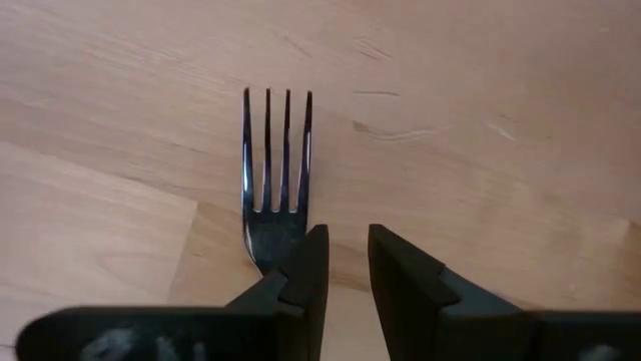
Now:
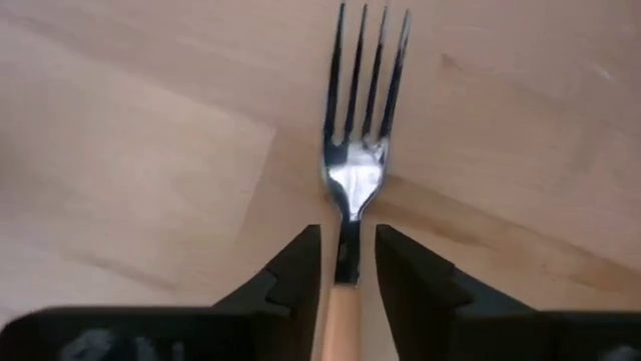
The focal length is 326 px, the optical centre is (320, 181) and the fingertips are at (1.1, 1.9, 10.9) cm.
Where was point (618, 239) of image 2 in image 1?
[529, 281]
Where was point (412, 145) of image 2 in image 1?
[329, 207]
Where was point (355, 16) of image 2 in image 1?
[260, 101]
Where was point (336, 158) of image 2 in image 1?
[257, 225]
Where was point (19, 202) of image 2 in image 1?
out of view
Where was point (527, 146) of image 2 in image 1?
[437, 202]
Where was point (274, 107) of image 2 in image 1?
[194, 182]
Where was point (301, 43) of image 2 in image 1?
[212, 127]
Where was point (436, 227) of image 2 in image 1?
[356, 281]
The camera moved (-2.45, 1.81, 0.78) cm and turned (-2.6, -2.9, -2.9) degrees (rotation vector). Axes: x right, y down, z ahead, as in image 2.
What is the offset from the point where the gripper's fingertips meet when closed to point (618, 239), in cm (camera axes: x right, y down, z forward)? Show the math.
In image 1: (529, 281)
Lens distortion: small
Without the rotation = (529, 281) rotated by (2.6, 2.9, 2.9) degrees = (545, 279)
Shift in x = 545 - 618 = -73 px
Pixels from centre = 545 - 320 = 225 px
Depth = (focal length * move right - pixels from centre * move ahead) / shift = (326 * (-2.45) - 225 * 0.78) / (-73) = (-798.7 - 175.5) / (-73) = -974.2 / (-73) = 13.3 cm
Right of the camera ~ 12.3 cm
Down from the camera ~ 2.4 cm
From the fingertips = (right, down, depth) - fingertips = (12.3, 2.4, 13.3) - (1.1, 1.9, 10.9) = (11.2, 0.5, 2.4) cm
Between the fingers? no
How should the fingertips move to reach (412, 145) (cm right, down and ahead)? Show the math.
In image 1: (329, 207)
Lens distortion: small
Without the rotation = (329, 207) rotated by (2.6, 2.9, 2.9) degrees = (345, 193)
Shift in x = 345 - 412 = -67 px
Pixels from centre = 345 - 320 = 25 px
Depth = (focal length * move right - pixels from centre * move ahead) / shift = (326 * (-2.45) - 25 * 0.78) / (-67) = (-798.7 - 19.5) / (-67) = -818.2 / (-67) = 12.2 cm
Right of the camera = (x - centre x) * depth / focal length = (412 - 320) * 12.2 / 326 = 3.4 cm
Down from the camera = (y - centre y) * depth / focal length = (145 - 181) * 12.2 / 326 = -1.3 cm
From the fingertips = (right, down, depth) - fingertips = (3.4, -1.3, 12.2) - (1.1, 1.9, 10.9) = (2.3, -3.2, 1.3) cm
Between the fingers? no
